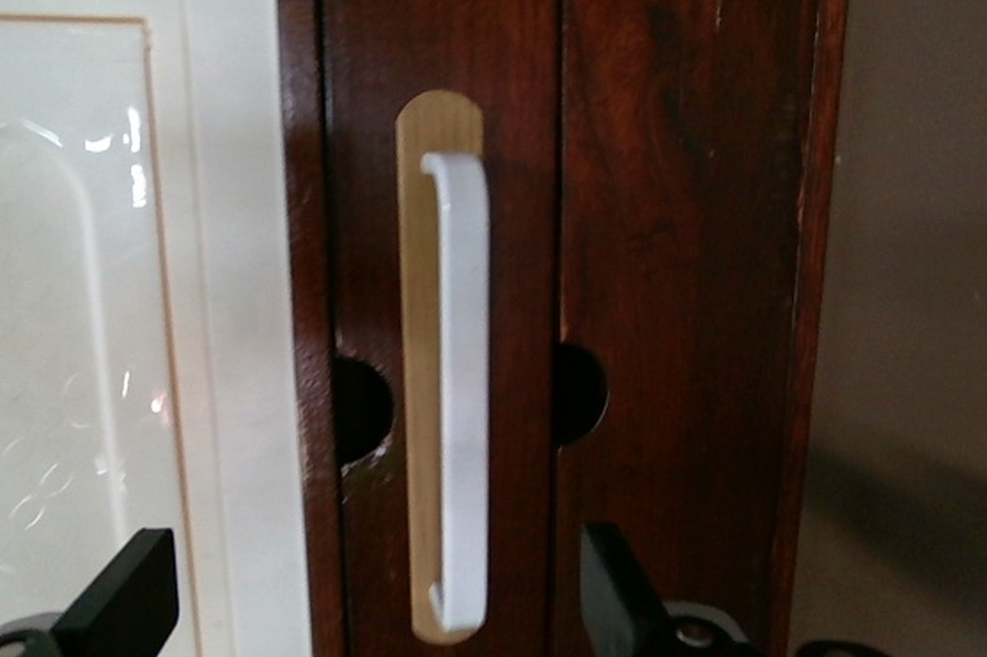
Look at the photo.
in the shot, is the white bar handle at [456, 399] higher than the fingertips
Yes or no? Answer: Yes.
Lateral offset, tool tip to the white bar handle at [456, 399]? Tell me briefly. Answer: About 2.2 cm to the right, I think.
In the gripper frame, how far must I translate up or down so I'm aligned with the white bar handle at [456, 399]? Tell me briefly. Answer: Moving 0.8 cm up aligns it.
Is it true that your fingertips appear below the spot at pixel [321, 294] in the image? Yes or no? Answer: Yes.
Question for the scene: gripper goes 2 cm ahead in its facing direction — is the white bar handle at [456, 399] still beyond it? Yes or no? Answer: yes
